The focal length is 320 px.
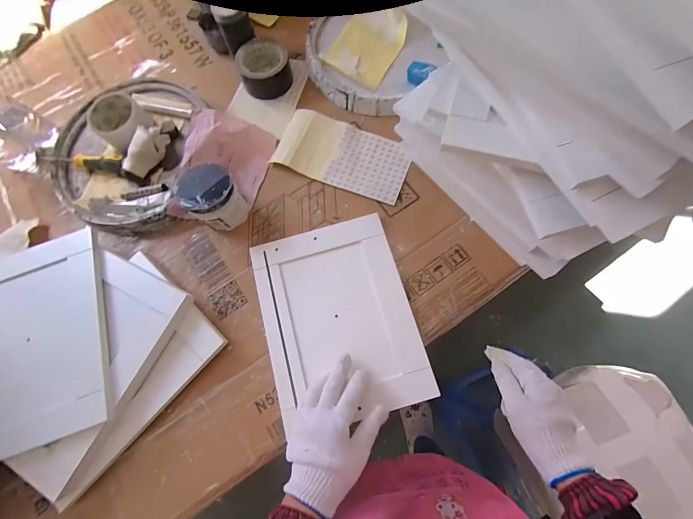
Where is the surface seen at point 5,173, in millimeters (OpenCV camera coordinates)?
(-603, -152, 566)

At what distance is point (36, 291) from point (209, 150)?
320mm

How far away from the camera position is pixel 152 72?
0.621 meters

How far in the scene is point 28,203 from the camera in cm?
56.0

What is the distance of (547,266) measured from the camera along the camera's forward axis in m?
0.449

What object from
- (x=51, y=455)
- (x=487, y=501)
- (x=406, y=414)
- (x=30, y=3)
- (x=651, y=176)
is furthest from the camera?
(x=406, y=414)

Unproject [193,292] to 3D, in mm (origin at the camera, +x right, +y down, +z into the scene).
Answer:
(-242, 52, 505)

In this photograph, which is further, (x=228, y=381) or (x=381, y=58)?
(x=381, y=58)

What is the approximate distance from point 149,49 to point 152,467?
0.736 meters

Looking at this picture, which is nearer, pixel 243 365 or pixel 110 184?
pixel 243 365

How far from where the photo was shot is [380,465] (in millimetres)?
677

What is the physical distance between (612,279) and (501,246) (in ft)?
4.791

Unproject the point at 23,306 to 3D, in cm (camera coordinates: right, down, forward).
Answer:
(-45.7, 6.7, 45.3)

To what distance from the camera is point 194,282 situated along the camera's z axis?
0.514m

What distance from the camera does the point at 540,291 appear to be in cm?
114.8

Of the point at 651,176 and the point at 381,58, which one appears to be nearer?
the point at 651,176

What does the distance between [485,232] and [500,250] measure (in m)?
0.036

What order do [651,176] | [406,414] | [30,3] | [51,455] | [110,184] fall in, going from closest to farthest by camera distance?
[651,176] → [51,455] → [110,184] → [30,3] → [406,414]

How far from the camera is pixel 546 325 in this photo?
114.2 cm

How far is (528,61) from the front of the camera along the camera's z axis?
281 mm

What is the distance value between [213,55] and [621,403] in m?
0.992

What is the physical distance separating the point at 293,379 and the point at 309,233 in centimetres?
22.4

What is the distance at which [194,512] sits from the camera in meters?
0.423
